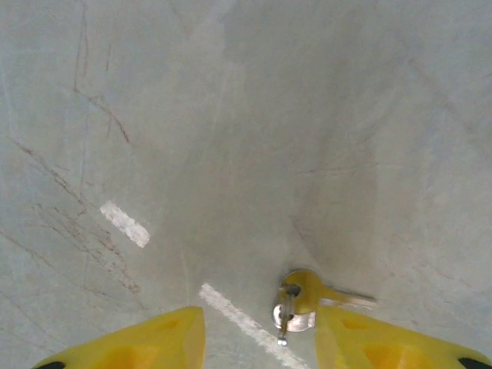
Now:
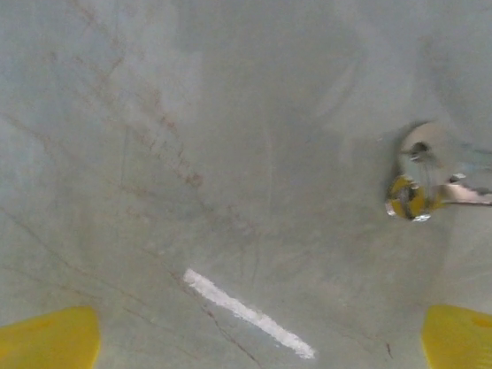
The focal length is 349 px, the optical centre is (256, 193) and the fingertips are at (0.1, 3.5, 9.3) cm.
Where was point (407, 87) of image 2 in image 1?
[284, 245]
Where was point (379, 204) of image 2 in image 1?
[268, 318]
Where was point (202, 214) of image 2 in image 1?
[140, 310]
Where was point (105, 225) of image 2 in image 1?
[72, 309]
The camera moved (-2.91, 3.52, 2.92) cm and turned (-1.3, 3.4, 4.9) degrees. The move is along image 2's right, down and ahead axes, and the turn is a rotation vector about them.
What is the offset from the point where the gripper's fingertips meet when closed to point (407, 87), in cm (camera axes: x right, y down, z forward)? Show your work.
In image 1: (284, 245)
Lens distortion: small
With the camera's turn undone = (284, 245) rotated by (1.3, -3.4, -4.9) degrees = (267, 235)
Parallax in y = 235 − 87 = 148 px
Pixels from centre = 235 − 193 = 42 px
Depth = (focal length × move down − pixels from centre × move ahead) / parallax = (349 × 3.52 − 42 × 2.92) / 148 = (1228.48 − 122.64) / 148 = 1105.84 / 148 = 7.5 cm
Right of the camera = (x − centre x) × depth / focal length = (407 − 256) × 7.5 / 349 = 3.2 cm
Down from the camera = (y − centre y) × depth / focal length = (87 − 193) × 7.5 / 349 = -2.3 cm
Offset = (right, down, depth) − fingertips = (3.2, -2.3, 7.5) − (0.1, 3.5, 9.3) = (3.1, -5.8, -1.8) cm
Between the fingers? no
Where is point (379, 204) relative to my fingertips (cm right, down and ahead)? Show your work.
In image 1: (268, 318)
Lens distortion: small
With the camera's turn undone = (268, 318) rotated by (1.3, -3.4, -4.9) degrees = (257, 308)
Parallax in x = 257 − 379 = -122 px
Pixels from centre = 257 − 256 = 1 px
Depth = (focal length × move right − pixels from centre × move ahead) / parallax = (349 × (-2.91) − 1 × 2.92) / (-122) = (-1015.59 − 2.92) / (-122) = -1018.51 / (-122) = 8.3 cm
Right of the camera = (x − centre x) × depth / focal length = (379 − 256) × 8.3 / 349 = 2.9 cm
Down from the camera = (y − centre y) × depth / focal length = (204 − 193) × 8.3 / 349 = 0.3 cm
Offset = (right, down, depth) − fingertips = (2.9, 0.3, 8.3) − (0.1, 3.5, 9.3) = (2.8, -3.2, -1.0) cm
Between the fingers? no
